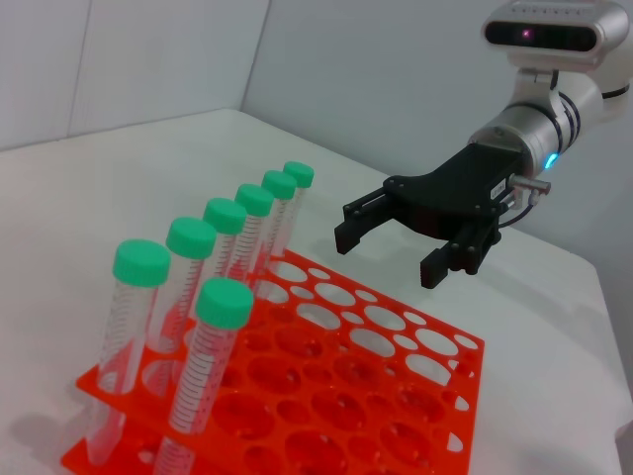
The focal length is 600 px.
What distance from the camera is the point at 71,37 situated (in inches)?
21.77

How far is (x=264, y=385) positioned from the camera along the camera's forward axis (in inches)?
11.51

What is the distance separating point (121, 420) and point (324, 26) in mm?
743

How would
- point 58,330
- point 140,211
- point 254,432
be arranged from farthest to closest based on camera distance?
point 140,211
point 58,330
point 254,432

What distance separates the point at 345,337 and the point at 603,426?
0.221 m

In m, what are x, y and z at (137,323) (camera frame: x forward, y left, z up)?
(0.229, 0.065, -0.031)

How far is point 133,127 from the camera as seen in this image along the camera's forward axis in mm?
698

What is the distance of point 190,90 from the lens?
0.788m

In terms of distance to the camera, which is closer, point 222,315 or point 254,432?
point 222,315

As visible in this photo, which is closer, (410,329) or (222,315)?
(222,315)

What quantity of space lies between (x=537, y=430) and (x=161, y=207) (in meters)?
0.347

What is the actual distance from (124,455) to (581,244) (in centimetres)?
77.6

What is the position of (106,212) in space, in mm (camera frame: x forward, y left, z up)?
(486, 163, 22)

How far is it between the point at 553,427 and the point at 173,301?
0.969ft

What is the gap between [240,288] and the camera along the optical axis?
0.218 meters

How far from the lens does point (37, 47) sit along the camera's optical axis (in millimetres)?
520

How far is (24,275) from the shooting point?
1.214ft

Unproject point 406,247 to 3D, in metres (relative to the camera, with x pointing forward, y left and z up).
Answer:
(0.655, -0.106, -0.008)

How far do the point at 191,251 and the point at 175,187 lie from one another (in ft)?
1.153

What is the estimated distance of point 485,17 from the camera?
0.812 metres

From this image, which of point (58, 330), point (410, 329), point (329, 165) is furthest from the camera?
point (329, 165)

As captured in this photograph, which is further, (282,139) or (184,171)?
(282,139)

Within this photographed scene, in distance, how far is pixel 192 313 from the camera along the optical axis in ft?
0.907
